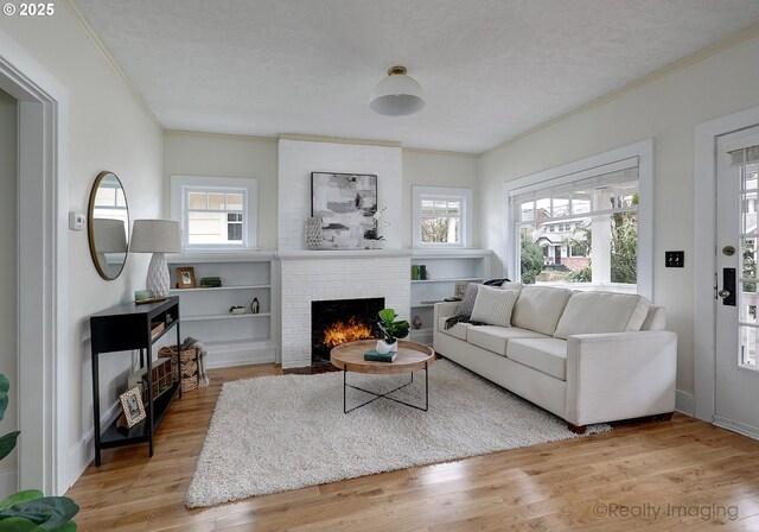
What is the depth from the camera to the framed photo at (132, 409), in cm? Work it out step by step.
Edge pixels: (128, 389), (137, 423)
True size parallel to the image plane ≈ 23.2 cm
Size in pixels = √((137 − 128)² + (423 − 389)²) = 35 px
Focal length ≈ 390 px
Distance = focal length × true size ÷ size in pixels = 390 × 23.2 ÷ 35 = 258.5 cm
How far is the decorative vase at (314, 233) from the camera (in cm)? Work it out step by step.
Edge pixels: (313, 216), (313, 249)
True size parallel to the image plane ≈ 39.3 cm
Size in pixels = 249 − 216 = 33 px
Distance = focal length × true size ÷ size in pixels = 390 × 39.3 ÷ 33 = 464.5 cm
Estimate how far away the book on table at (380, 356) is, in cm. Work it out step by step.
Edge pixels: (363, 354), (396, 357)
True size parallel to the image plane ≈ 25.4 cm
Size in pixels = √((396 − 363)² + (357 − 354)²) = 33 px
Distance = focal length × true size ÷ size in pixels = 390 × 25.4 ÷ 33 = 300.2 cm
